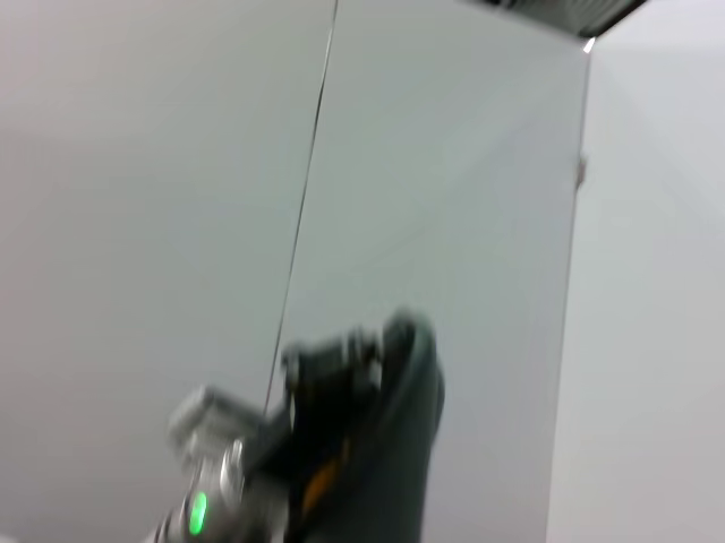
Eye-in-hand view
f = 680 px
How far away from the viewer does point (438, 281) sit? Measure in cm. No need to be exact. 89
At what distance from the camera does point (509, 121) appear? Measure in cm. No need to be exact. 98
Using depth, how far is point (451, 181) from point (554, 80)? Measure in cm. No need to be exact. 26
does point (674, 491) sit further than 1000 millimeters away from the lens no
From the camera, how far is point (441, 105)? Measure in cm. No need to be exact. 94
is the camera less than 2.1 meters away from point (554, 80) yes
